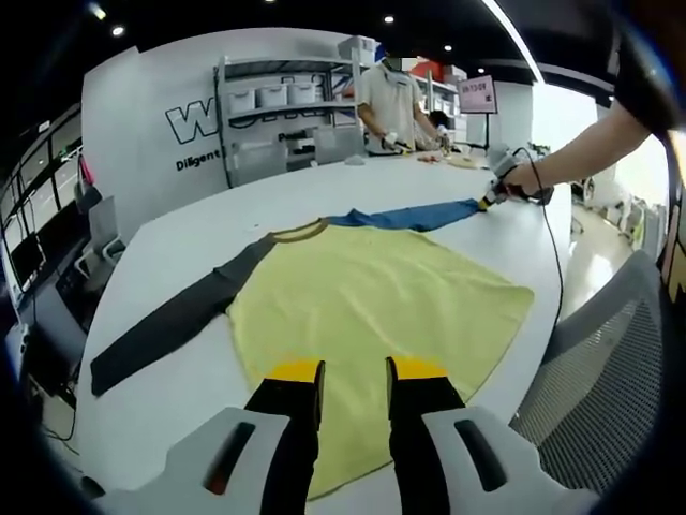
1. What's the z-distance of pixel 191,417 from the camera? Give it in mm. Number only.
143
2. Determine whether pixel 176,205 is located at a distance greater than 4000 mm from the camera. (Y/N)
N
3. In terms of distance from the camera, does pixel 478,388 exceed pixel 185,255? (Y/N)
N
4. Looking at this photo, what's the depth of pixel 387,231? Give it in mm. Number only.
436
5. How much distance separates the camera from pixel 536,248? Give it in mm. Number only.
357
